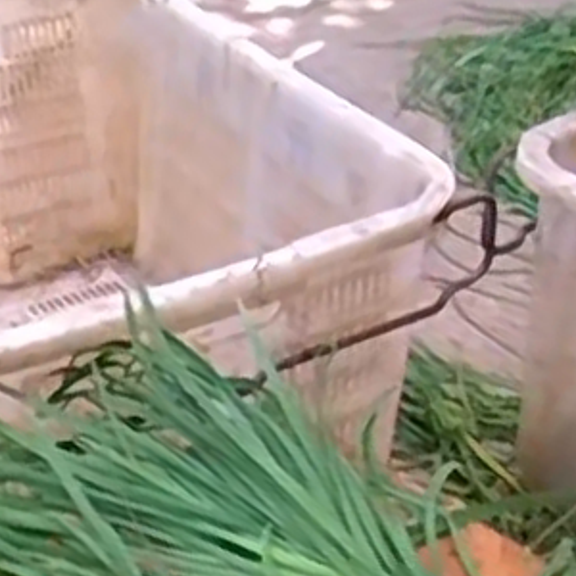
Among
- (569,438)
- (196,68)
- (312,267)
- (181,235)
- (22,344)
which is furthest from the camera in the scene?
(181,235)

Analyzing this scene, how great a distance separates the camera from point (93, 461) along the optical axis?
2.348 feet

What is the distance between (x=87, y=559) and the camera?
638mm

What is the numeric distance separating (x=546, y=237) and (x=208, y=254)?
0.430 m

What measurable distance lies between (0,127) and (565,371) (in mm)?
684

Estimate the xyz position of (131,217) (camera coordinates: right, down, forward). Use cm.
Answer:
(-18.4, -8.2, 140.4)

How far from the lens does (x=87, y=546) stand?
2.115ft

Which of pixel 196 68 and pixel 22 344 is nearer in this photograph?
pixel 22 344

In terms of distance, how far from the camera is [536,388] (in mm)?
1054

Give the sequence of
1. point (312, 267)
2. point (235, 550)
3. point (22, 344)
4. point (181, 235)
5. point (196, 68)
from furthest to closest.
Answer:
point (181, 235), point (196, 68), point (312, 267), point (22, 344), point (235, 550)

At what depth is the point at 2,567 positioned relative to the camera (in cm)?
64.2

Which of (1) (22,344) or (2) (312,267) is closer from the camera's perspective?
(1) (22,344)

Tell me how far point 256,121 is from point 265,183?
5.9cm

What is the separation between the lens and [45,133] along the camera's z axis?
1.349 metres

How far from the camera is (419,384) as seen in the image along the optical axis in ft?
4.007

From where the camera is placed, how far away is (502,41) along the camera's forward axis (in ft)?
6.119

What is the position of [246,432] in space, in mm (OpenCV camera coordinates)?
(-24, 85, 706)

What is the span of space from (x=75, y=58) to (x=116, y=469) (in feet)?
2.379

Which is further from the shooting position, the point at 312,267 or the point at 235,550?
the point at 312,267

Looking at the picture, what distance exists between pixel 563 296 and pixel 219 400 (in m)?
0.355

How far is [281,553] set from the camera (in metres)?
0.618

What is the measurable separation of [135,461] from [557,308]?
41.9 cm

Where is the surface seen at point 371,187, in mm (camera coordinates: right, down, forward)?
(71, -86, 1019)
